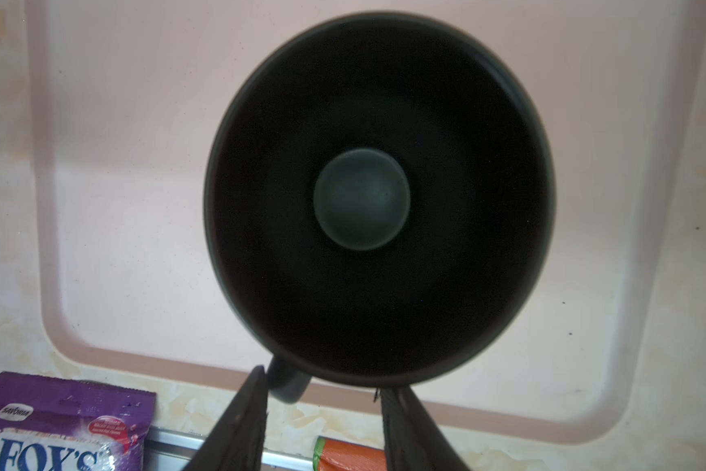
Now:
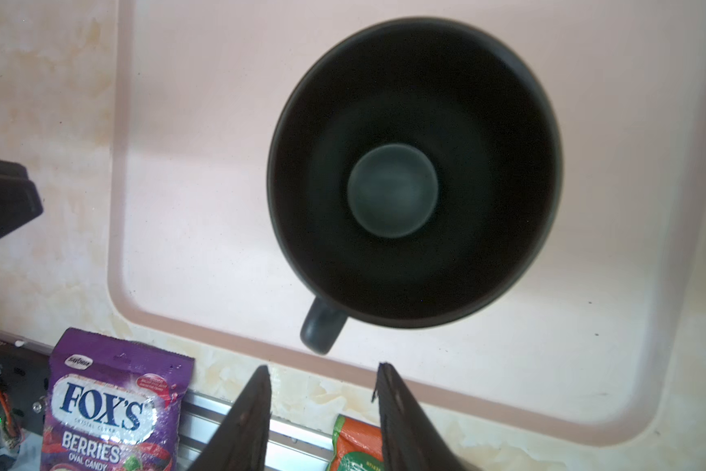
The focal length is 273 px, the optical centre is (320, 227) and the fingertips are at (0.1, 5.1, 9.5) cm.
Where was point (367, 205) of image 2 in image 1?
[336, 216]
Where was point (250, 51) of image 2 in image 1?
[192, 44]
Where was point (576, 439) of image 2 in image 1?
[554, 439]
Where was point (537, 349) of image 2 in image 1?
[514, 352]
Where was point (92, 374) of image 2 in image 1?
[33, 425]
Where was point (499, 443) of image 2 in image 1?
[480, 447]
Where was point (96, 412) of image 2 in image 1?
[39, 469]
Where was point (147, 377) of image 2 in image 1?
[101, 420]
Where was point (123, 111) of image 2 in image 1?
[42, 116]
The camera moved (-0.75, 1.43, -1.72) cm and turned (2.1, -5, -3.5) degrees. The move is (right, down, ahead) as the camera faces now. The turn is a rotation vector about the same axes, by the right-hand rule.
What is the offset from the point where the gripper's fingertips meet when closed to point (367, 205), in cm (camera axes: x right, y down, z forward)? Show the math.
Same point in image 1: (336, 216)
Lens distortion: small
Corrected for the turn = (336, 216) rotated by (-2.1, 5, 3.5) degrees = (360, 228)
Disparity in y = 228 - 205 = 23 px
Pixels from centre = 228 - 227 = 1 px
Depth = (focal length * move down - pixels from centre * move ahead) / disparity = (273 * 1.43 - 1 * (-1.72)) / 23 = (390.39 - (-1.72)) / 23 = 392.11 / 23 = 17.0 cm
Right of the camera = (x - centre x) * depth / focal length = (367 - 320) * 17.0 / 273 = 2.9 cm
Down from the camera = (y - centre y) * depth / focal length = (205 - 227) * 17.0 / 273 = -1.4 cm
From the fingertips = (right, down, depth) - fingertips = (2.9, -1.4, 17.0) - (0.1, 5.1, 9.5) = (2.8, -6.5, 7.5) cm
Is that point where the fingertips would close? no
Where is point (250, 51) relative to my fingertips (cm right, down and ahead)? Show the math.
Same point in image 1: (192, 44)
Lens distortion: small
Corrected for the turn = (192, 44) rotated by (-2.1, 5, 3.5) degrees = (233, 58)
Disparity in x = 233 - 250 = -17 px
Pixels from centre = 233 - 320 = -87 px
Depth = (focal length * move right - pixels from centre * move ahead) / disparity = (273 * (-0.75) - (-87) * (-1.72)) / (-17) = (-204.75 - 149.64) / (-17) = -354.39 / (-17) = 20.8 cm
Right of the camera: about -5.4 cm
Down from the camera: about -12.5 cm
From the fingertips = (right, down, depth) - fingertips = (-5.4, -12.5, 20.8) - (0.1, 5.1, 9.5) = (-5.5, -17.6, 11.3) cm
Is that point where the fingertips would close? no
